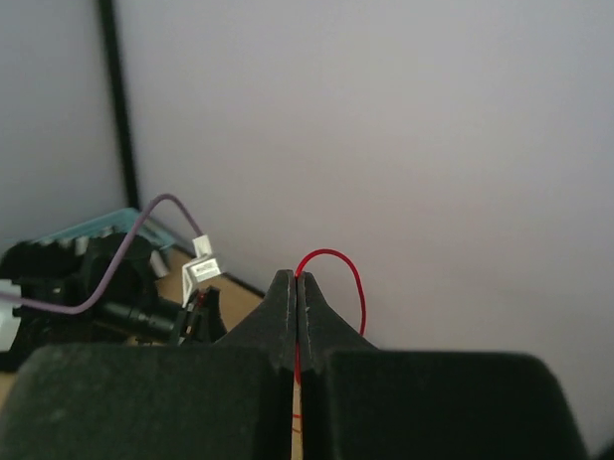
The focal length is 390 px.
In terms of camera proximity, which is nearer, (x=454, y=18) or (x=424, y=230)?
(x=454, y=18)

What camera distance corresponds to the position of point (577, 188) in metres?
0.53

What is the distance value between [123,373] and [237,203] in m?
0.90

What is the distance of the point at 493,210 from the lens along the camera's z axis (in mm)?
609

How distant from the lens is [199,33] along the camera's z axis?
760 millimetres

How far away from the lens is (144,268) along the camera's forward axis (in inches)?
18.42

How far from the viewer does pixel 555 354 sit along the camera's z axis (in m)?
0.66

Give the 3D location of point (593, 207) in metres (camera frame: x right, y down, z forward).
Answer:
(0.397, -0.032, 0.534)

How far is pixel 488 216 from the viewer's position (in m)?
0.62

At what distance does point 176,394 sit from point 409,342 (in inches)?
33.69

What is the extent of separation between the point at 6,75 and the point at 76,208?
0.34 meters

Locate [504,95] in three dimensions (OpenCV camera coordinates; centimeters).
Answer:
(27.1, -18.5, 53.3)

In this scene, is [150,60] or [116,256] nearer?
[116,256]

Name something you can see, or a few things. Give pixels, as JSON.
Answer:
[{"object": "thin red strand", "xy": [340, 255]}]

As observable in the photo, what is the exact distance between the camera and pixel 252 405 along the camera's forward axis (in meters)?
0.04

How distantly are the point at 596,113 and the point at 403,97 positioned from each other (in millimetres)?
254

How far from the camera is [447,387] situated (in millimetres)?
31

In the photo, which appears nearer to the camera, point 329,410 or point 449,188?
point 329,410
